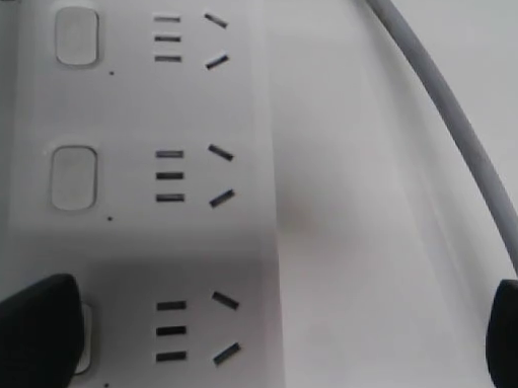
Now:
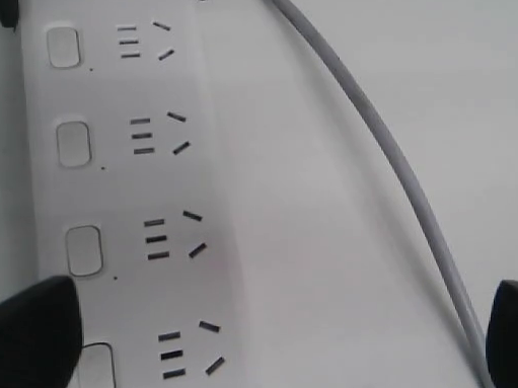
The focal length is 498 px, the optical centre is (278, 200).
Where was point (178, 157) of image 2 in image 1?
[216, 212]
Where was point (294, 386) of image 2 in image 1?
out of view
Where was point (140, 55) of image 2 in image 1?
[181, 58]
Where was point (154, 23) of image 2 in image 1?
[206, 15]
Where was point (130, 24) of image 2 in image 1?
[172, 14]
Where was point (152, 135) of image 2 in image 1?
[184, 176]
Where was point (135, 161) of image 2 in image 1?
[155, 213]
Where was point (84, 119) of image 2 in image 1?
[93, 144]
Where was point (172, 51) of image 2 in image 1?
[226, 57]
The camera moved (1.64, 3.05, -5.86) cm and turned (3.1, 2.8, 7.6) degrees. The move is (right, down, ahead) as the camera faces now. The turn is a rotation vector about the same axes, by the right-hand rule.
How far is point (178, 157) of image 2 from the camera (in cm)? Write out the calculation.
Match in image 1: (216, 212)
Lens distortion: small
Without the rotation = (216, 212) rotated by (-3.1, -2.8, -7.6) degrees = (195, 249)
Disparity in y = 249 - 157 = 92 px
Pixels from centre = 249 - 200 = 49 px
Depth = (focal length * move down - pixels from centre * move ahead) / disparity = (498 * 3.05 - 49 * (-5.86)) / 92 = (1518.9 - (-287.14)) / 92 = 1806.04 / 92 = 19.6 cm
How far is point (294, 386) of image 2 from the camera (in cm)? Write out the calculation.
Match in image 1: out of view, so can't triangulate
Estimated depth ≈ 21.0 cm
